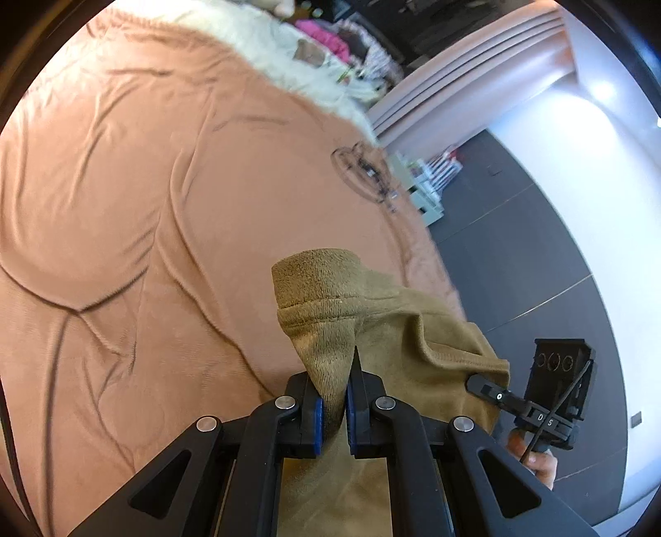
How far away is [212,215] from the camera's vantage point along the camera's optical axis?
27.1 centimetres

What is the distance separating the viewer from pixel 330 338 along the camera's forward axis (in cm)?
9.4

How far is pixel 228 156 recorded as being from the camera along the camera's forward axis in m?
0.34

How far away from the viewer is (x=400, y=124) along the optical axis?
1331 mm

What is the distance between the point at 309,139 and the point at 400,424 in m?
0.65

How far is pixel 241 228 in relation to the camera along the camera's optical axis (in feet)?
0.97

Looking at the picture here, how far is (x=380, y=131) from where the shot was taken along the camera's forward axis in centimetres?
137.7

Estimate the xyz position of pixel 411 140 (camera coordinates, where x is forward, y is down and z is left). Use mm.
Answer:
(1439, -972, -541)

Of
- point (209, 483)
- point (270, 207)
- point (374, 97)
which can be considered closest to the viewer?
point (209, 483)

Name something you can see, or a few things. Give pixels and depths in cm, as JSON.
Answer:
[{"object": "blanket", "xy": [124, 207], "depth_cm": 19.0}]

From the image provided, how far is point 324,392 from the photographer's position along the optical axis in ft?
0.28

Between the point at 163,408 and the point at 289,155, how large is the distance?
19.09 inches

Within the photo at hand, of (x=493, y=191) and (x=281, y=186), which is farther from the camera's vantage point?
(x=493, y=191)

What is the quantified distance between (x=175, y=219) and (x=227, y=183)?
11.0 centimetres

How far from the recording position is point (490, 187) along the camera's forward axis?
1374mm

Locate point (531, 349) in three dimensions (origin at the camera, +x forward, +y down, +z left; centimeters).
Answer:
(107.9, 36.1, -114.4)

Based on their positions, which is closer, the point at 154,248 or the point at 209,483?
the point at 209,483

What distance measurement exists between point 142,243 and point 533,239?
1.71m
